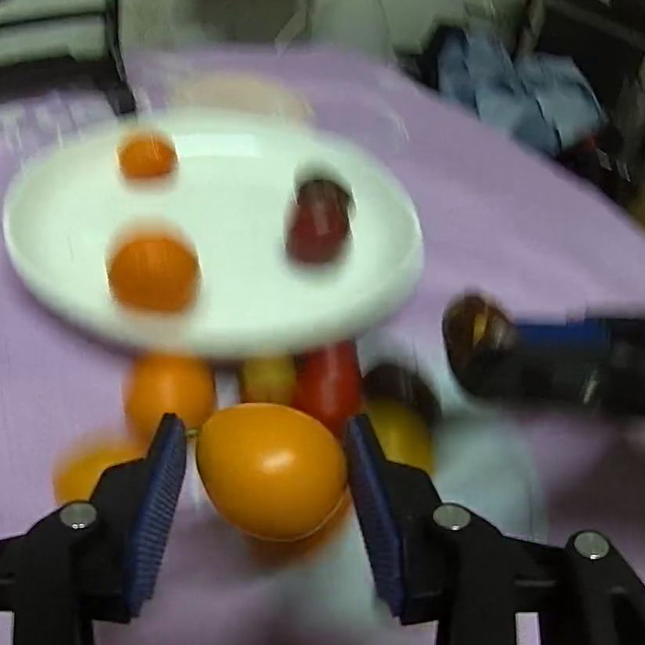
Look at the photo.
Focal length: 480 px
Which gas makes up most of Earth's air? Nitrogen
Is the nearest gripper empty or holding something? Holding something
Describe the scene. A gripper with two dark fingers holds a yellow-orange fruit-like object above a table with a purple covering. Behind it are a white plate with two orange items and a dark red one, and more colourful round objects on the table. A second dark gripper or tool reaches in from the right, and much of the background is blurry.
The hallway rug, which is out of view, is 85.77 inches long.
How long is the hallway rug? The hallway rug is 85.77 inches long.
Could you tell me the width of the orange fruit @ 271,471? A rough figure will do. Spell it out. Thirty-three millimetres.
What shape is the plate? Round, looking oval from this angle
